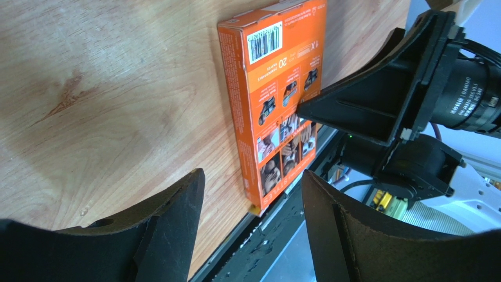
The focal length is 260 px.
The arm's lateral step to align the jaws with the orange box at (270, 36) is 1 centimeter right.
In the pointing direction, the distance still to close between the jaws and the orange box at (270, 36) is 8 centimeters.
